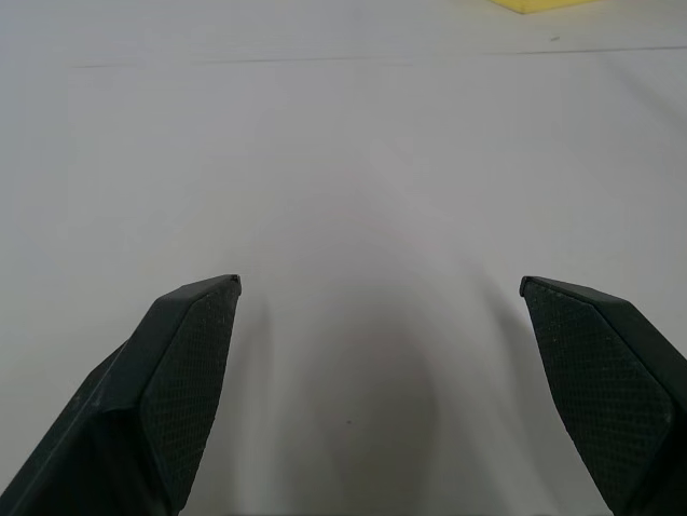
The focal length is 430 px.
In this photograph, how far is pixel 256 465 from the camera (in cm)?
9.5

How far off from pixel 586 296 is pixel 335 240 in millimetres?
79

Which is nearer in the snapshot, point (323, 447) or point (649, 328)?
point (649, 328)

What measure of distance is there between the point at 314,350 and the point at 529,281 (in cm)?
5.7

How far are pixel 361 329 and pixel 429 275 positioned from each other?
0.029 meters

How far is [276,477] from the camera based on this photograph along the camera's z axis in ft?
0.304

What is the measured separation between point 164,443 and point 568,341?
2.90 inches

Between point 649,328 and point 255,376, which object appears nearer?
point 649,328

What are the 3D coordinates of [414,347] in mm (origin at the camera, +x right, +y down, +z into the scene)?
(19, 24, 115)

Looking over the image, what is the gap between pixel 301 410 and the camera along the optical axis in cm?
10.3

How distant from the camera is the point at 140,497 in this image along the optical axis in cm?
6.1

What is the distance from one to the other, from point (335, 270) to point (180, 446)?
0.243 feet

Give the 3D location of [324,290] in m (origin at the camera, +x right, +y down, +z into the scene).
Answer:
(-0.006, 0.010, 0.127)

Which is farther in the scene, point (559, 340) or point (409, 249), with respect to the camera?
point (409, 249)

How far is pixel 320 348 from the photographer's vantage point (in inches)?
4.51

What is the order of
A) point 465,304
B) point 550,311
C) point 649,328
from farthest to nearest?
point 465,304, point 550,311, point 649,328

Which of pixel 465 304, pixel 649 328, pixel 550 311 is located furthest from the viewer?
pixel 465 304

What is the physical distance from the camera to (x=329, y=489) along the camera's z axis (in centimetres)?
9.1

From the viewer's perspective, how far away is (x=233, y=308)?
95mm

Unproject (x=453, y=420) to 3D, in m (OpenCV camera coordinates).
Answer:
(0.026, 0.039, 0.102)

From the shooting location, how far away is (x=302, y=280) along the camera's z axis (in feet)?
0.424

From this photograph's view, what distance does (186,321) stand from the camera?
0.232ft

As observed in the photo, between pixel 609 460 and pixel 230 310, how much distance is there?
7.5 centimetres
